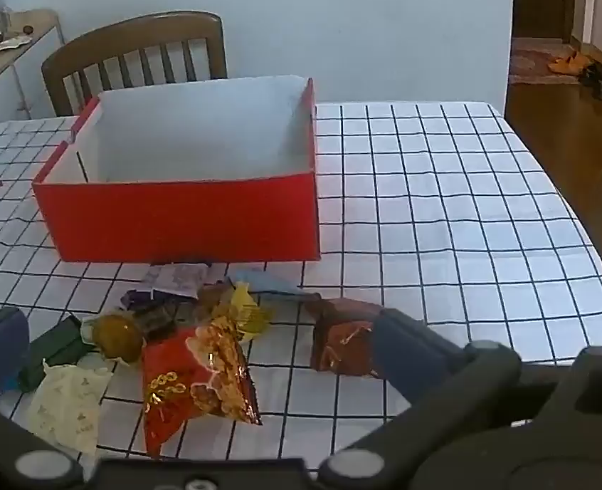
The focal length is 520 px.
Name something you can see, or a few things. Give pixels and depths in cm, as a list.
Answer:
- empty red box [184, 219]: 49.4 cm
- cream packet [67, 406]: 36.5 cm
- red packet [196, 377]: 36.3 cm
- dark green packet [53, 348]: 43.8 cm
- brown foil packet [344, 337]: 39.9 cm

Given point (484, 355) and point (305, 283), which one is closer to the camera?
point (484, 355)

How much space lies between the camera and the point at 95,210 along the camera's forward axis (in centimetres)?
48.9

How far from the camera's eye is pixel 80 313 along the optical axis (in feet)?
1.61

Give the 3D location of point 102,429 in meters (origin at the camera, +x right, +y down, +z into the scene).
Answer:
(-0.154, 0.154, 0.391)

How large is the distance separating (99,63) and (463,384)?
126.3 centimetres

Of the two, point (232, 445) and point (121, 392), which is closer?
point (232, 445)

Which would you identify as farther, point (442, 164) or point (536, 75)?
point (536, 75)

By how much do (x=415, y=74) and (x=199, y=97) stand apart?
0.98m

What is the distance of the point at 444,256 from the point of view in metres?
0.53

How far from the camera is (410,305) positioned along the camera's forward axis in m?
0.48

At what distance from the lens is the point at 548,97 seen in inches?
96.55

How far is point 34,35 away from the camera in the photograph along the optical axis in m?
1.17

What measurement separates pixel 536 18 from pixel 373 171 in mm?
2867

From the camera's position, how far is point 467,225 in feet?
1.84

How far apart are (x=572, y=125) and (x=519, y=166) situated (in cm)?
194.9

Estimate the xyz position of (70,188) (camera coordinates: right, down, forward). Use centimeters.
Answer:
(-21.9, -5.2, 47.0)

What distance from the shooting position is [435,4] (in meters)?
1.31
